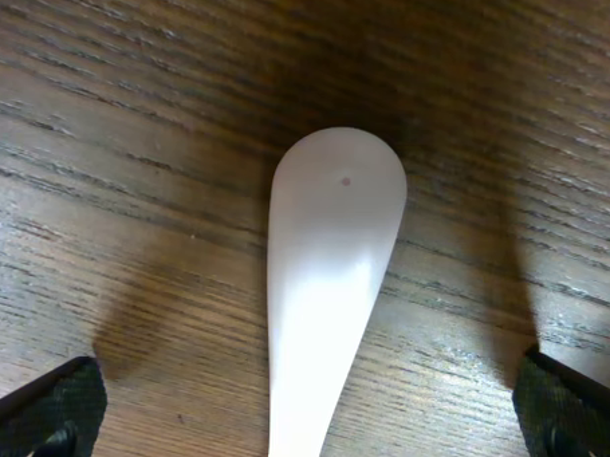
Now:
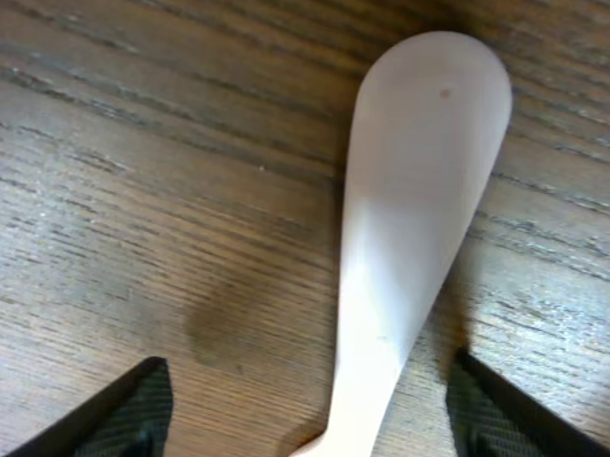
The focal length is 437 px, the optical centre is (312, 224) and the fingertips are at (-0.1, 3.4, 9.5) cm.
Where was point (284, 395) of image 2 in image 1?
[225, 442]
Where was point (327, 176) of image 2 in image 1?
[253, 243]
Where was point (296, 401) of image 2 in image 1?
[237, 447]
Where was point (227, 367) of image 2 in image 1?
[168, 417]
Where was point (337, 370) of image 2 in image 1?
[272, 417]
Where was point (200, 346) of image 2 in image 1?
[140, 398]
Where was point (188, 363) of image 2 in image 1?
[129, 415]
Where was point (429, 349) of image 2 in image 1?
[358, 394]
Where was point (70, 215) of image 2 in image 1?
[8, 278]
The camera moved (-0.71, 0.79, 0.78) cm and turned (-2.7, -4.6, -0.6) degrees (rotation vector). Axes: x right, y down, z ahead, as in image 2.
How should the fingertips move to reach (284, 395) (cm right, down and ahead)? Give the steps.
Match in image 1: (225, 442)
Lens distortion: small
Corrected for the turn = (225, 442) rotated by (2.7, 4.6, 0.6) degrees = (260, 414)
Disparity in x = 260 - 284 = -24 px
Pixels from centre = 260 - 312 = -52 px
Depth = (focal length · move right - pixels from centre · move ahead) / disparity = (437 · (-0.71) - (-52) · 0.78) / (-24) = (-310.27 - (-40.56)) / (-24) = -269.71 / (-24) = 11.2 cm
Right of the camera = (x - centre x) · depth / focal length = (284 - 312) · 11.2 / 437 = -0.7 cm
Down from the camera = (y - centre y) · depth / focal length = (395 - 224) · 11.2 / 437 = 4.4 cm
From the fingertips = (right, down, depth) - fingertips = (-0.7, 4.4, 11.2) - (-0.1, 3.4, 9.5) = (-0.6, 1.0, 1.7) cm
If I closed now, would that point be between the fingertips? maybe
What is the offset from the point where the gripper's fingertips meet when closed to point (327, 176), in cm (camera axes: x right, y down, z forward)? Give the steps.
Match in image 1: (253, 243)
Lens distortion: small
Corrected for the turn = (253, 243) rotated by (2.7, 4.6, 0.6) degrees = (288, 222)
Disparity in y = 222 - 176 = 46 px
Pixels from centre = 222 - 224 = -2 px
Depth = (focal length · move down - pixels from centre · move ahead) / disparity = (437 · 0.79 - (-2) · 0.78) / 46 = (345.23 - (-1.56)) / 46 = 346.79 / 46 = 7.5 cm
Right of the camera = (x - centre x) · depth / focal length = (327 - 312) · 7.5 / 437 = 0.3 cm
Down from the camera = (y - centre y) · depth / focal length = (176 - 224) · 7.5 / 437 = -0.8 cm
From the fingertips = (right, down, depth) - fingertips = (0.3, -0.8, 7.5) - (-0.1, 3.4, 9.5) = (0.4, -4.2, -2.0) cm
If I closed now, would that point be between the fingertips? no
